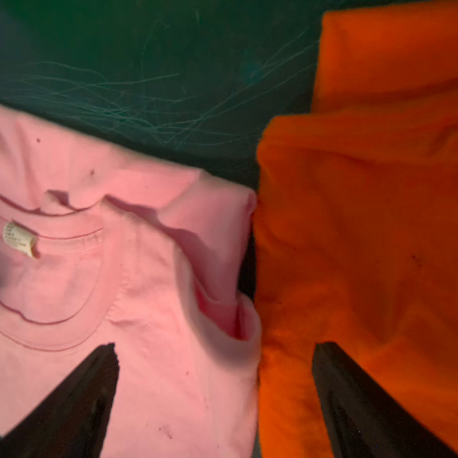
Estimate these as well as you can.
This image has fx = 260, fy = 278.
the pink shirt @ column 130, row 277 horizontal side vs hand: Left
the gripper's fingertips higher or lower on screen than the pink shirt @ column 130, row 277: Lower
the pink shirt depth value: 0.156 meters
